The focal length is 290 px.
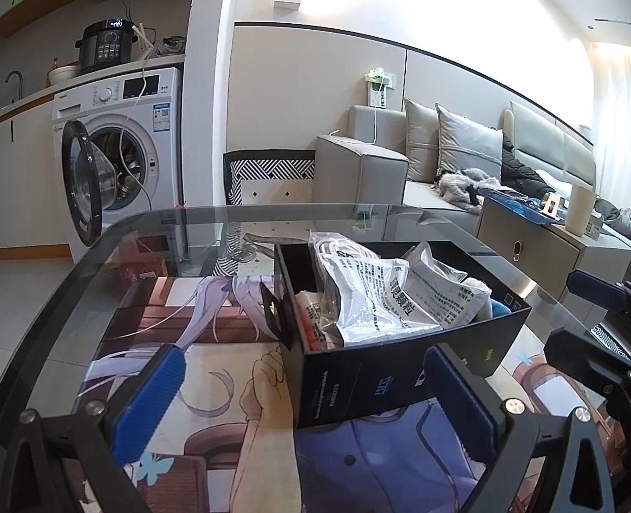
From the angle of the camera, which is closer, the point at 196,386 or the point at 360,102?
the point at 196,386

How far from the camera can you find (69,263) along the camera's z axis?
107.6cm

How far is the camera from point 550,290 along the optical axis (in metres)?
0.584

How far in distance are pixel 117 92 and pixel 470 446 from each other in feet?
4.162

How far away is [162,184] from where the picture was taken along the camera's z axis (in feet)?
3.245

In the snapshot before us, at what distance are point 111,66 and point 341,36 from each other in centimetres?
124.7

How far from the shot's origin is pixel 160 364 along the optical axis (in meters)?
0.085

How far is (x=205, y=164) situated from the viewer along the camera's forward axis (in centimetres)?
103.5

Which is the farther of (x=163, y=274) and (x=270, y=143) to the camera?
(x=270, y=143)

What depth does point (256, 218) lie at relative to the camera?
20.14 inches

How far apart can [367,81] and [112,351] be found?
5.677 ft

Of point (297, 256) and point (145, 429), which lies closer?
point (145, 429)

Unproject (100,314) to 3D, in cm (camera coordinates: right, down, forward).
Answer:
(-21.9, 5.8, 22.7)

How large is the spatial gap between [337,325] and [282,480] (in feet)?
0.327

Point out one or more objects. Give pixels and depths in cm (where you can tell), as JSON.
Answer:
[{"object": "black box", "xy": [399, 363], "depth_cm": 14.8}, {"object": "bench", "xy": [120, 252], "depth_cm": 34.8}, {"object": "glass table", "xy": [88, 279]}]

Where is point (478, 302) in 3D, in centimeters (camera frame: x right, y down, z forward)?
(11.0, 3.0, 16.7)

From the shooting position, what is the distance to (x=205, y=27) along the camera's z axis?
0.765m

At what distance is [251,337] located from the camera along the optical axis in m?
0.234
